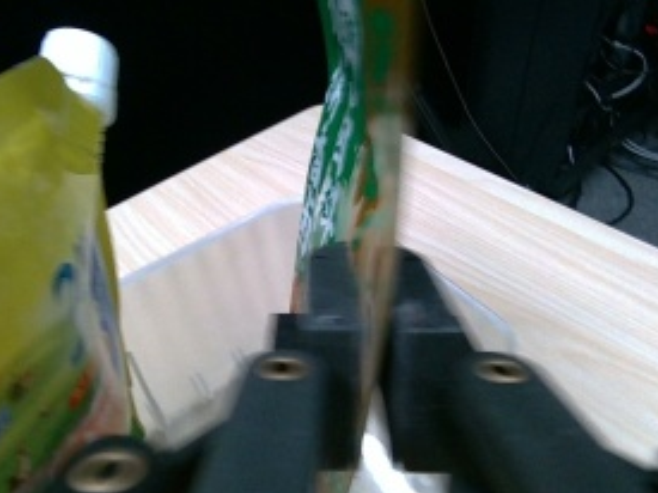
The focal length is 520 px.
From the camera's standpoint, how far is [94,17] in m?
0.78

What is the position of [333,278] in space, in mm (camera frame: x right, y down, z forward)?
(1, 6, 93)

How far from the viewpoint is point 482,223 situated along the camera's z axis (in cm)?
37.0

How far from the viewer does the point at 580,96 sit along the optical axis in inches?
48.19

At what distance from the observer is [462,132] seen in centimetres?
138.7

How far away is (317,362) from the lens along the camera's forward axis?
7.2cm

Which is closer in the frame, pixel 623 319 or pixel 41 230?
pixel 41 230

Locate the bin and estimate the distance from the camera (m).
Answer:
(209, 283), 0.248 m

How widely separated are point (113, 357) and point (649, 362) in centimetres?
26.8

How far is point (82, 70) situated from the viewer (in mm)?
136

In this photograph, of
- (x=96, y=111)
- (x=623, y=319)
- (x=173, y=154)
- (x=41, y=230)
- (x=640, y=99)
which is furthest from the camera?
(x=640, y=99)

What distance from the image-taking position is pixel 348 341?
0.08m

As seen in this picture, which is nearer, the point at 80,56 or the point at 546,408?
the point at 546,408

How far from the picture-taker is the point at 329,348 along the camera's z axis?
0.259 ft

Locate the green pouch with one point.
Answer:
(350,113)

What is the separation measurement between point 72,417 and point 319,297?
2.94 inches

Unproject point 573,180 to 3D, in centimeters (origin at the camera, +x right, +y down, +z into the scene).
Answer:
(64.6, -17.5, 140.2)

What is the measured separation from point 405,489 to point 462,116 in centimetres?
124.2

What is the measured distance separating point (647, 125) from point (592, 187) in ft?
0.89
